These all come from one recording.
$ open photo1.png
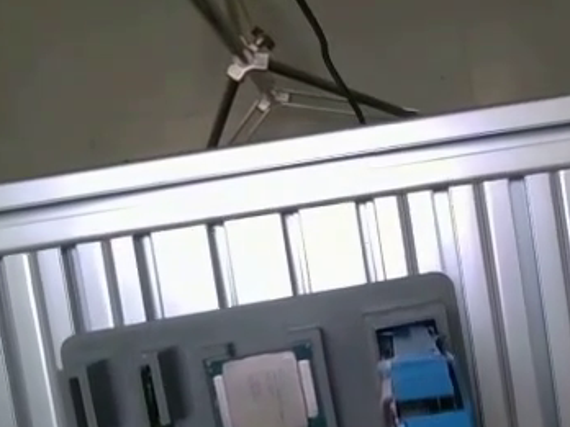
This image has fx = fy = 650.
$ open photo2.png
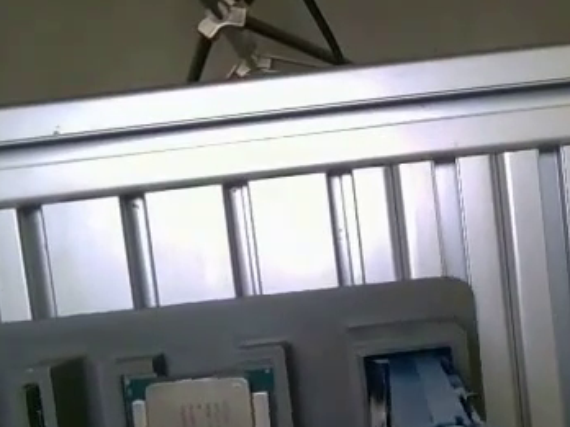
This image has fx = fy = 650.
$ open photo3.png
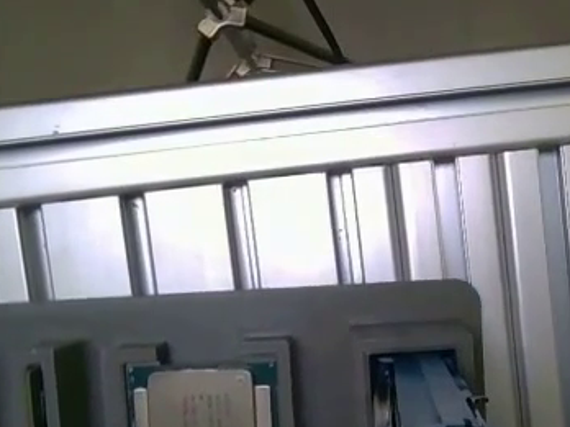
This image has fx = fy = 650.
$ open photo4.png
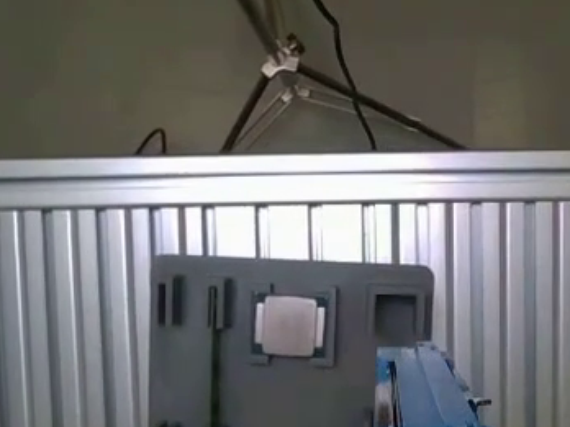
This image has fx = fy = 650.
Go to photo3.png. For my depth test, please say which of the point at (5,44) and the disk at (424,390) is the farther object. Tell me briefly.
The point at (5,44) is the farther one.
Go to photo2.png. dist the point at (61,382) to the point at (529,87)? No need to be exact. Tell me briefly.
About 0.20 meters.
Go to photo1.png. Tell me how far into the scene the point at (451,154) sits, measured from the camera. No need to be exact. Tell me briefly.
Roughly 0.33 meters from the viewpoint.
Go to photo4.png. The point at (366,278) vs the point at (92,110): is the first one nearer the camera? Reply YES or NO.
YES
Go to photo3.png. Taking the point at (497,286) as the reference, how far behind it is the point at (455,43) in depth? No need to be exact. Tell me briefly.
The point at (455,43) sits 0.82 meters further back.
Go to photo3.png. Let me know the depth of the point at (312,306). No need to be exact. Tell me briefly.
About 0.24 meters from the camera.
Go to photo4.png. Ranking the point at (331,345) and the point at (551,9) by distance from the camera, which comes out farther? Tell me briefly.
The point at (551,9) is deeper.
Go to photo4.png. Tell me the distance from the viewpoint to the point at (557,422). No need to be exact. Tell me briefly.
Roughly 0.45 meters.
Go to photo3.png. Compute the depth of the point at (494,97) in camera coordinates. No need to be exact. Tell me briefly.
Looks like 0.24 meters.
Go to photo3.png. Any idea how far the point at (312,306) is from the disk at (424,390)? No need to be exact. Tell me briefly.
It comes to 0.07 meters.
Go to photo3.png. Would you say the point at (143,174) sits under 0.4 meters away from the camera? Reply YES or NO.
YES
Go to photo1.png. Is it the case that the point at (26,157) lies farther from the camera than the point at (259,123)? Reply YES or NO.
YES
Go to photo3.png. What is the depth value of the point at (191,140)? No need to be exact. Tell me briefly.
Its depth is about 0.26 meters.
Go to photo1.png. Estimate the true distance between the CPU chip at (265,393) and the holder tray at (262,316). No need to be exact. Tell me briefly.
~0.04 meters
